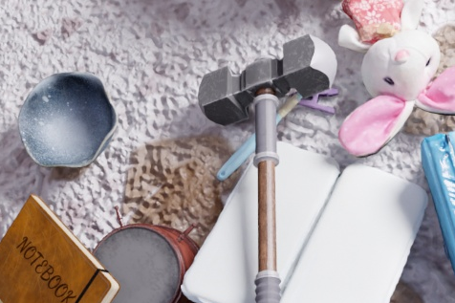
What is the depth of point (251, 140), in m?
0.91
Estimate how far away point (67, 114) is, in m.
0.92
